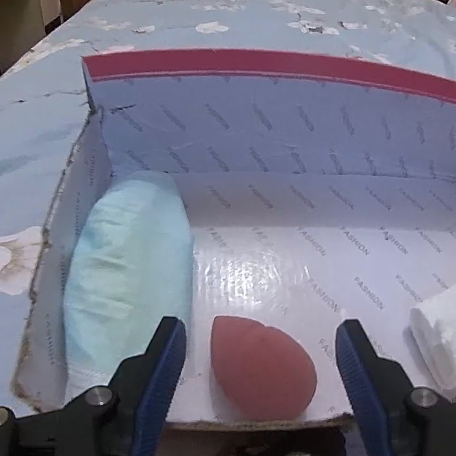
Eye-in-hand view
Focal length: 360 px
camera-to-pink egg-shaped makeup sponge seen at 261,370 distance ... 5.3 in
the pink egg-shaped makeup sponge seen at 261,370 grasp width ... 1.7 in
depth to the shallow white cardboard box seen at 391,207 ... 9.2 in
